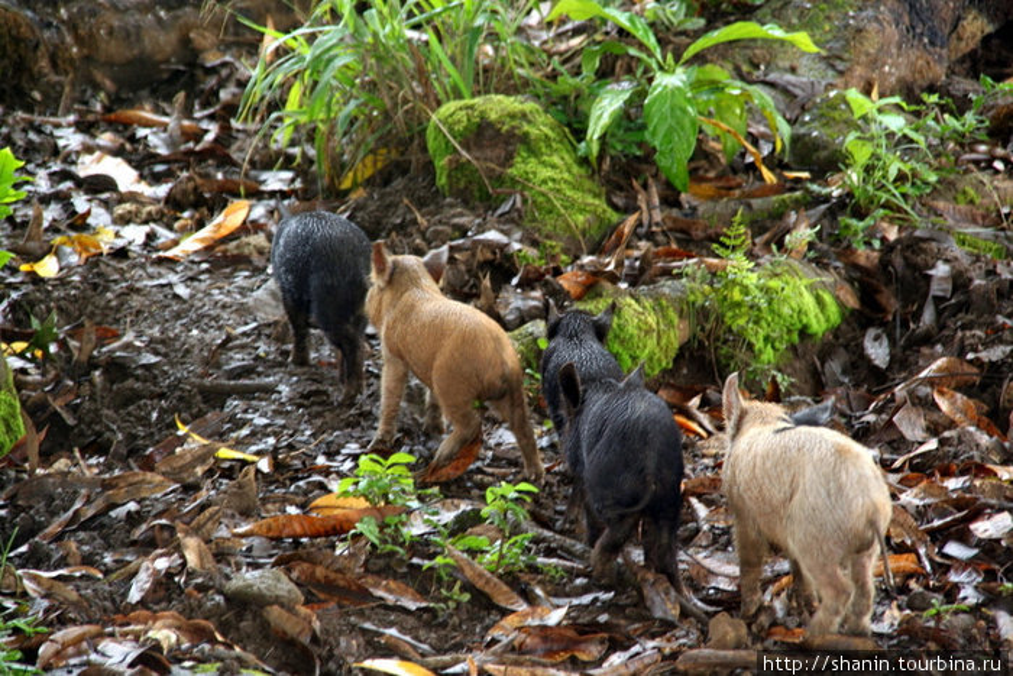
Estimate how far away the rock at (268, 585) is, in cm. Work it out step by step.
Opposite edges: (222, 587), (302, 592)
True span ≈ 26.9 cm
Span in the image = √((302 - 222)² + (592 - 587)²) = 80 px
Focal length ≈ 2100 px
Depth = focal length × true span / span in the image = 2100 × 26.9 / 80 = 706.1 cm
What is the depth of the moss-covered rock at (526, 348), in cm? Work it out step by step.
Opposite edges: (535, 319), (535, 371)
True span ≈ 26.6 cm
Span in the image = 371 - 319 = 52 px
Depth = focal length × true span / span in the image = 2100 × 26.6 / 52 = 1074.2 cm
